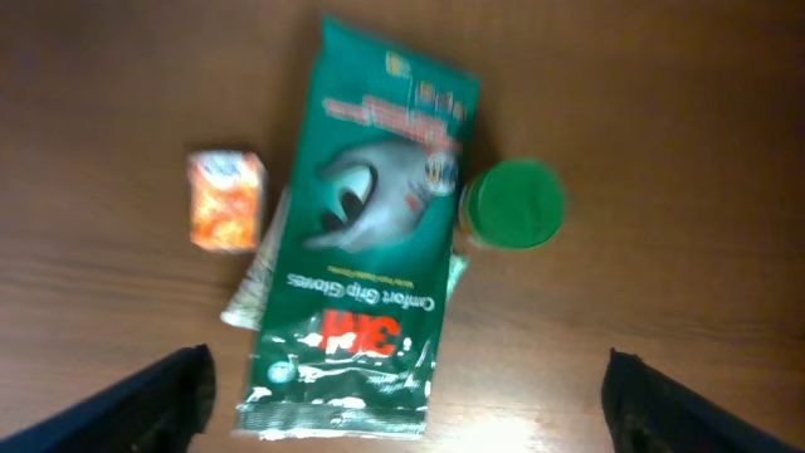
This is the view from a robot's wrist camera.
1. Depth of the green packet seen at (350, 329) from the viewer (centimetres)?
approximately 29.2 cm
2. So how far away from us is the orange packet seen at (224, 171) in this picture (centimetres)?
approximately 32.2 cm
3. How much does the orange packet seen at (224, 171) measure along its longest side (centimetres)?
approximately 8.0 cm
